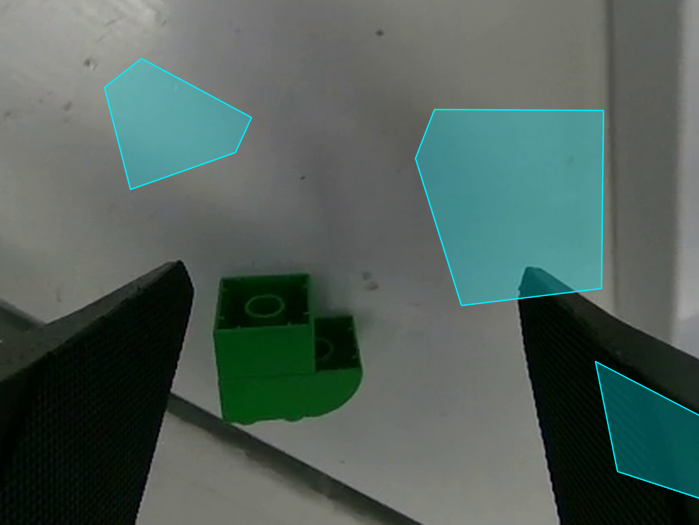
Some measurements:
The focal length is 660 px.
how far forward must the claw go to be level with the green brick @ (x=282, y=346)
16 mm.
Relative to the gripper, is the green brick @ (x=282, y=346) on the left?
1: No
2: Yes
2
